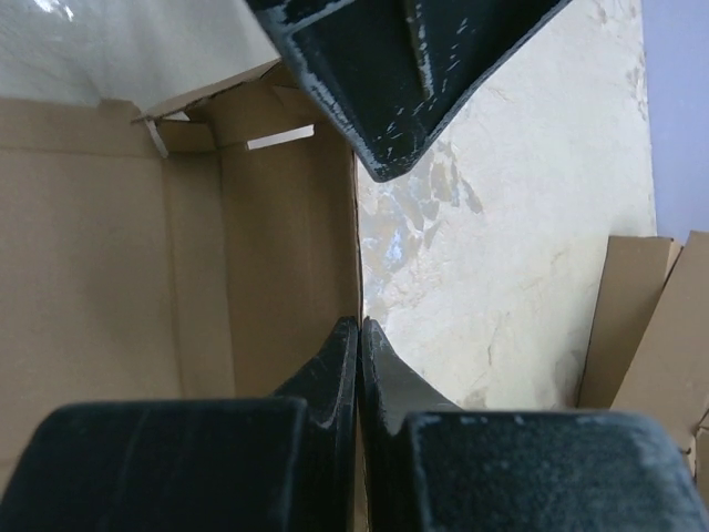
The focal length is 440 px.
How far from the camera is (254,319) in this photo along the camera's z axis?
0.198 m

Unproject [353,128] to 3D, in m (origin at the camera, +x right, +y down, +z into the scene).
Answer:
(-0.002, -0.036, 0.107)

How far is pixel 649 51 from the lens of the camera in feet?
1.707

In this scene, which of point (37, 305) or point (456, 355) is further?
point (456, 355)

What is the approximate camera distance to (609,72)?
0.469 meters

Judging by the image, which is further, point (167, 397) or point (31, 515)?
point (167, 397)

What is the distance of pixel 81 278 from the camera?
185 millimetres

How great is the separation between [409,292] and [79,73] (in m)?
0.218

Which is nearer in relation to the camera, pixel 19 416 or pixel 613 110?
pixel 19 416

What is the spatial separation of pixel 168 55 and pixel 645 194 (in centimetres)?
57.5

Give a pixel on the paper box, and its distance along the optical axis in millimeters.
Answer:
(110,276), 191 millimeters

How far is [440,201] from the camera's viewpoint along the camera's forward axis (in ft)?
1.042

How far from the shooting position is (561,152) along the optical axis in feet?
1.367

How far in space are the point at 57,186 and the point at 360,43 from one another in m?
0.155

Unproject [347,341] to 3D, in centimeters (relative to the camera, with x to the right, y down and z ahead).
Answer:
(-0.4, 1.8, 11.5)

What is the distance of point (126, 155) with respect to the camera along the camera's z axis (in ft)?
0.627

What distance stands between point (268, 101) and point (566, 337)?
40.8cm

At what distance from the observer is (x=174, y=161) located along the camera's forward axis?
20.1 centimetres
